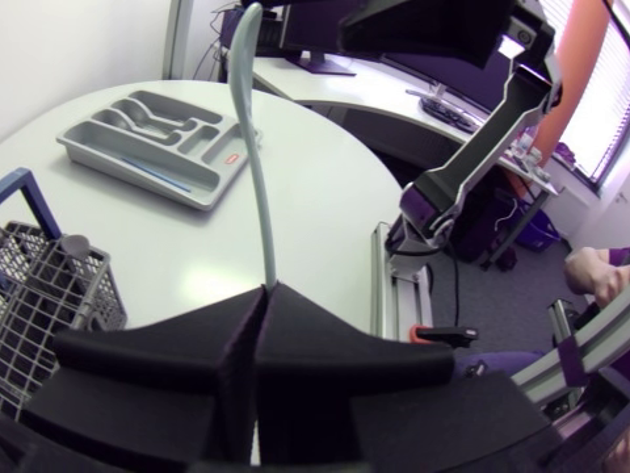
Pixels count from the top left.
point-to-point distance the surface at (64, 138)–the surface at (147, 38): 760 mm
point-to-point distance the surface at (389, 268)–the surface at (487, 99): 1614 mm
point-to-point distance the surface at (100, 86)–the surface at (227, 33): 689 mm
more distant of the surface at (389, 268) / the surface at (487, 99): the surface at (487, 99)
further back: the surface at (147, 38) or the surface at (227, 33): the surface at (227, 33)
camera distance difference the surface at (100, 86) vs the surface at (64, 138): 325 mm
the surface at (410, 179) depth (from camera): 2206 mm
